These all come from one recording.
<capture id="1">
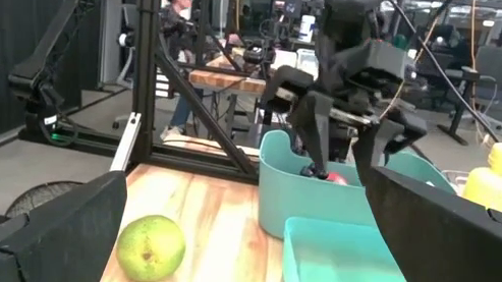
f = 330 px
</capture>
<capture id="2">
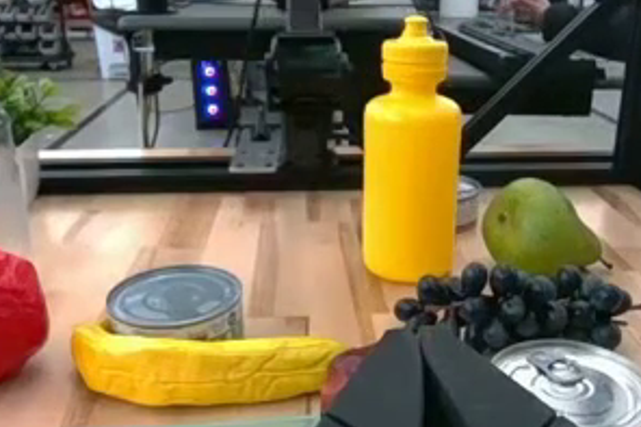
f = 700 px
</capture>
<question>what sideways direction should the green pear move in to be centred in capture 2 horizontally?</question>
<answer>Left.</answer>
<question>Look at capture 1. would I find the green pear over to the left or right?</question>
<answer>Left.</answer>
